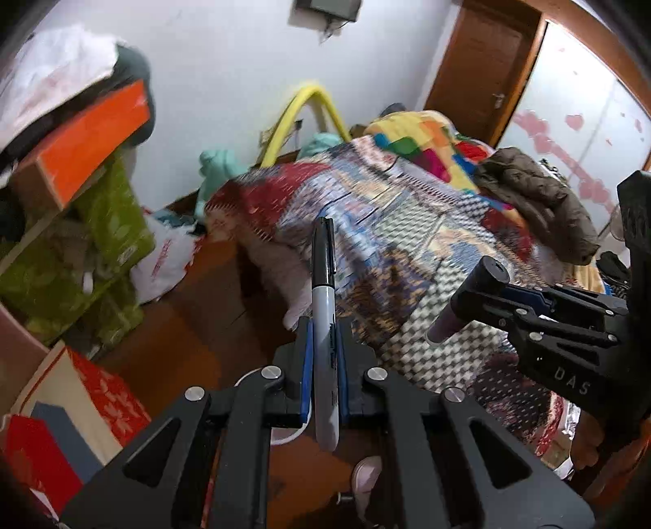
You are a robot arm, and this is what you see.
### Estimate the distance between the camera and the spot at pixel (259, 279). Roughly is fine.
81 cm.

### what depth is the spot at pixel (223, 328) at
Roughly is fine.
76 cm.

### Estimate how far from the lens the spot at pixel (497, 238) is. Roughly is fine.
65 cm.

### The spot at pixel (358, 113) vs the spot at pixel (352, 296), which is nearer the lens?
The spot at pixel (352, 296).

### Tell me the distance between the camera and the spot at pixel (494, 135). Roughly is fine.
165 cm.

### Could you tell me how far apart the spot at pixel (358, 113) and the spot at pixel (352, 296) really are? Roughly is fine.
174 cm.

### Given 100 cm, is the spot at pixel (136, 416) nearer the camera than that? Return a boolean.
True

